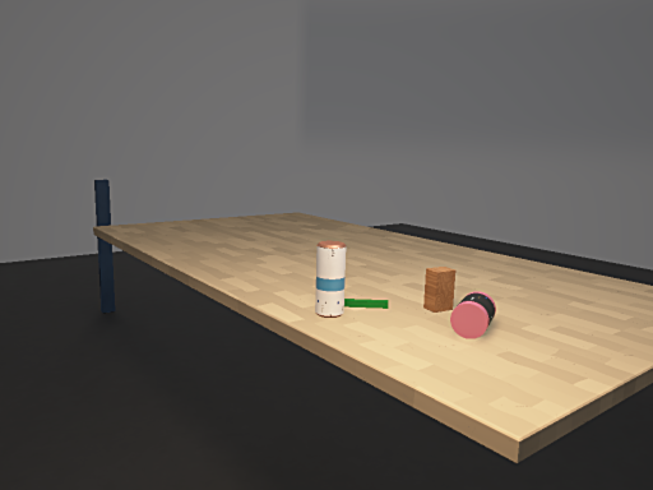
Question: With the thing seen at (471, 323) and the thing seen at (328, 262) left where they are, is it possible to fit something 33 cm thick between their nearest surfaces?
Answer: no

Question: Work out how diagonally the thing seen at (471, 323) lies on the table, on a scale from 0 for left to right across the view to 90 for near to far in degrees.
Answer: 64°

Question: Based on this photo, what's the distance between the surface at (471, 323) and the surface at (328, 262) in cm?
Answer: 26 cm

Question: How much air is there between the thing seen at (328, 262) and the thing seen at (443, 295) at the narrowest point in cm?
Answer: 16 cm

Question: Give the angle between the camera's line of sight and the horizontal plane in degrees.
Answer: 11°

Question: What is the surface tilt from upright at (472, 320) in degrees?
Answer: 0°

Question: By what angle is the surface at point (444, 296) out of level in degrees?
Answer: 90°

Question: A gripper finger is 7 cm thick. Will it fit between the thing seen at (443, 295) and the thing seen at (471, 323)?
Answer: no

